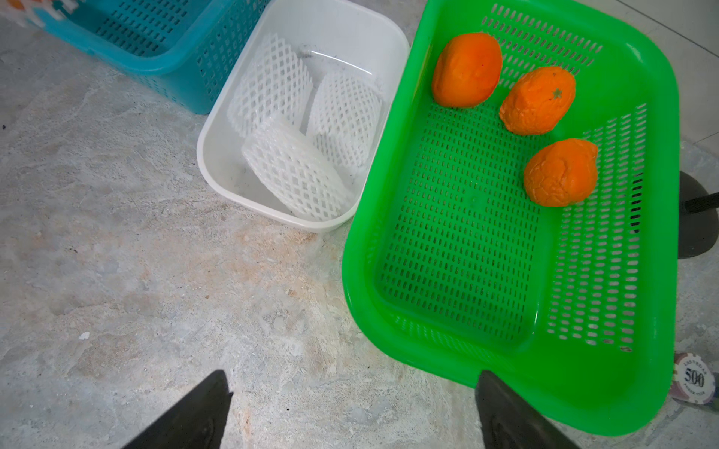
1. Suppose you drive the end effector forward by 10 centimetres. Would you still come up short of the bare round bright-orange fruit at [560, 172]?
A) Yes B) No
A
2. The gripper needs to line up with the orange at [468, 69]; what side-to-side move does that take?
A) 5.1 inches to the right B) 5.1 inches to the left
A
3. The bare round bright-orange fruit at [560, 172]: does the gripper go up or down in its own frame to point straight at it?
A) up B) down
A
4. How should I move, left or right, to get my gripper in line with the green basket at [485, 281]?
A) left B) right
B
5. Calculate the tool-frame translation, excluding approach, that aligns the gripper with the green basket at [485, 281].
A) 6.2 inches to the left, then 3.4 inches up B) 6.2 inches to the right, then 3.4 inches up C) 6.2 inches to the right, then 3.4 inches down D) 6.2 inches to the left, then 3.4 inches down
C
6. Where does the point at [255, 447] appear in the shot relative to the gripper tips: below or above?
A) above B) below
B
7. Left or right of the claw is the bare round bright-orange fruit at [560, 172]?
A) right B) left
A
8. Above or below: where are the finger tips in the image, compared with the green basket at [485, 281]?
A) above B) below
B
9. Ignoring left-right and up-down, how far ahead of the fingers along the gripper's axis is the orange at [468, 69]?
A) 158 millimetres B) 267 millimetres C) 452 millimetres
B
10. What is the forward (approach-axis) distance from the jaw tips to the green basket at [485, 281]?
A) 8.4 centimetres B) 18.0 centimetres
B
